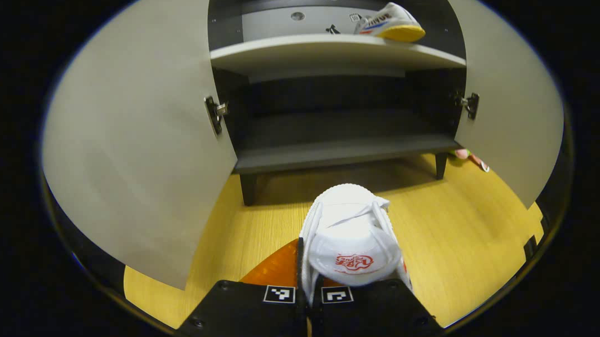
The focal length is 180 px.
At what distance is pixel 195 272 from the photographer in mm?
226

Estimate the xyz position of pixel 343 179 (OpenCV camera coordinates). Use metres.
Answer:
(0.097, 0.028, 0.388)

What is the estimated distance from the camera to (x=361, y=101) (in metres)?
0.469

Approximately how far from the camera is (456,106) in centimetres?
23.2

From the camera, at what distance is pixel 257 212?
0.341 metres

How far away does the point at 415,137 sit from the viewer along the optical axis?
0.284 m

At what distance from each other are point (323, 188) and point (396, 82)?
42.5 centimetres

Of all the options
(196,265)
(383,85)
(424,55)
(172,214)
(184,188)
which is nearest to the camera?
(172,214)

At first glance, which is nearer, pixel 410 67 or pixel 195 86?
pixel 195 86

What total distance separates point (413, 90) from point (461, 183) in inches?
12.44

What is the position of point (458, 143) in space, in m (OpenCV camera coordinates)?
(0.314, -0.055, 0.247)

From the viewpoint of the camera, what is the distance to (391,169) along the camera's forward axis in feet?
1.274

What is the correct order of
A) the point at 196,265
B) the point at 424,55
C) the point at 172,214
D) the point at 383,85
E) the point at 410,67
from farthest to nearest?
the point at 383,85 > the point at 410,67 > the point at 196,265 > the point at 424,55 > the point at 172,214

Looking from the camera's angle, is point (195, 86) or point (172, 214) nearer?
point (172, 214)

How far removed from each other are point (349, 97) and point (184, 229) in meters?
0.510

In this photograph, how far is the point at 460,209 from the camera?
243 millimetres

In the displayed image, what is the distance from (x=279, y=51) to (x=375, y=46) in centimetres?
13.8

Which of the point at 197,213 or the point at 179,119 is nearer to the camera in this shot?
the point at 179,119

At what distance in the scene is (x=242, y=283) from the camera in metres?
0.070

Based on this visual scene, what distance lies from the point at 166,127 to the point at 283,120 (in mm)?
318

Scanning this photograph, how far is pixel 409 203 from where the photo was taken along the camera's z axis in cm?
29.6

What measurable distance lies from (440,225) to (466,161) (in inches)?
11.71

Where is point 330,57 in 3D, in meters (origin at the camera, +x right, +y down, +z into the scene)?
(0.052, -0.235, 0.266)
